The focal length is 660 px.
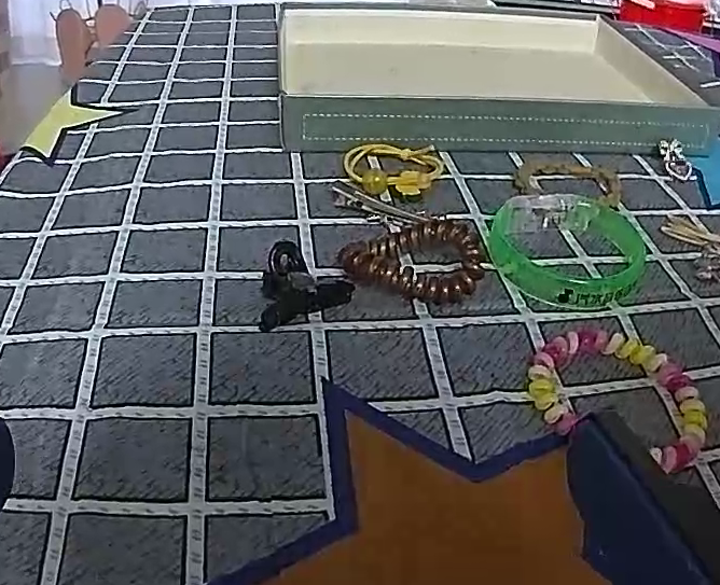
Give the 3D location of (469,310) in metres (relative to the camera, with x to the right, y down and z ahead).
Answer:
(0.045, 0.008, 0.272)

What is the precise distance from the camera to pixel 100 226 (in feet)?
1.01

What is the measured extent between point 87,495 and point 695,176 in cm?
37.8

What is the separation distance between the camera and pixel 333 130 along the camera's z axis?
36.7cm

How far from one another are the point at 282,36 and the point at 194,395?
0.33 metres

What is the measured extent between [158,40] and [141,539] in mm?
466

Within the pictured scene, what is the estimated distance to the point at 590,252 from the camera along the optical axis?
1.013 feet

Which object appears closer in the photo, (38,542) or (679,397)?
(38,542)

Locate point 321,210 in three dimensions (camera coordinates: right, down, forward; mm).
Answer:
(-19, -40, 327)

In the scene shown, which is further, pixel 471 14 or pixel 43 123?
pixel 471 14

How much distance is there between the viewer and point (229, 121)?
0.41 m

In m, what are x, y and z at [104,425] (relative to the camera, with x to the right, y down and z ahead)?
(-0.086, 0.047, 0.214)

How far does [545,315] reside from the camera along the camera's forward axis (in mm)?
269

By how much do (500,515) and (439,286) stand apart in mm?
109

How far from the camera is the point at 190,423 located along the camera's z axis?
218 millimetres

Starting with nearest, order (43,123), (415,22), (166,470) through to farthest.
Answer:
(166,470) < (43,123) < (415,22)

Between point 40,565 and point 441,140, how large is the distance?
30.3 cm

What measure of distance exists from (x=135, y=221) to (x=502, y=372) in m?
0.19

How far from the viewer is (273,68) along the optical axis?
484 millimetres

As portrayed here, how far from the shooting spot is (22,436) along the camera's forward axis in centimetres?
20.5

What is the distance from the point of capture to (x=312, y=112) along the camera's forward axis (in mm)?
359

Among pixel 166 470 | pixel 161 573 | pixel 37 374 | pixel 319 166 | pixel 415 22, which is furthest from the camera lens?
pixel 415 22

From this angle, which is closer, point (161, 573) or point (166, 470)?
point (161, 573)
